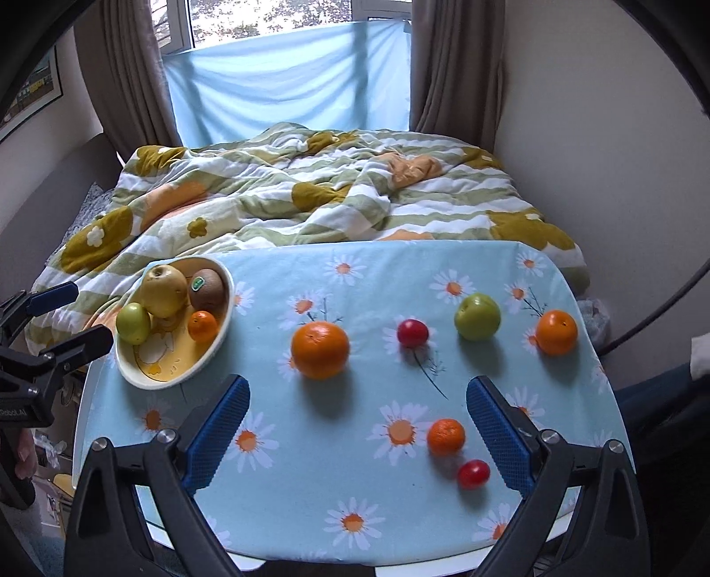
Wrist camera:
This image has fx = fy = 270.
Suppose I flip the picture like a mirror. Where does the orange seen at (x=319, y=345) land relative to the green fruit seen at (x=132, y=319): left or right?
left

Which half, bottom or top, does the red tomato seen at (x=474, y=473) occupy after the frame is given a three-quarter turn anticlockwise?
bottom

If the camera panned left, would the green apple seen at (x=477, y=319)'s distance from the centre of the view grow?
yes

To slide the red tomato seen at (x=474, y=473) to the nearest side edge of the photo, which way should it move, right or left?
right

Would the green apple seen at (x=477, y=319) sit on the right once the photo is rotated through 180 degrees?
no

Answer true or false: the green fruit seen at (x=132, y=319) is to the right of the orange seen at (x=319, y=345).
false

